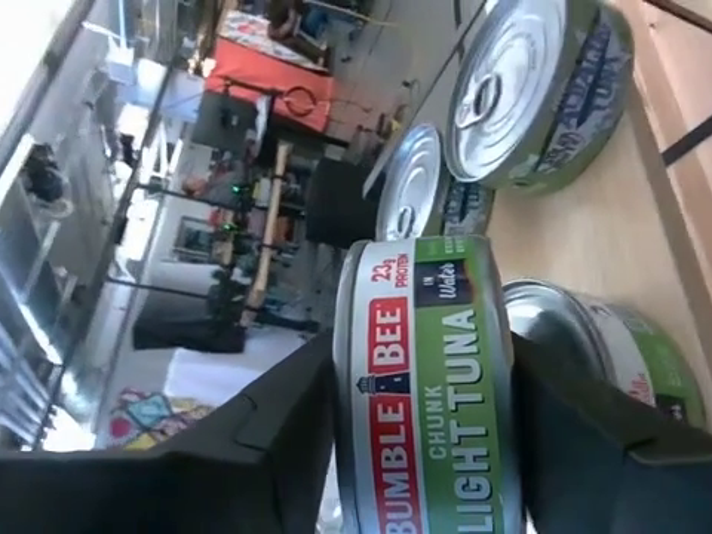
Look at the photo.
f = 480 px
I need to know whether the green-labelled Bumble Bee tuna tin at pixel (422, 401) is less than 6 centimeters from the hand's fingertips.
Yes.
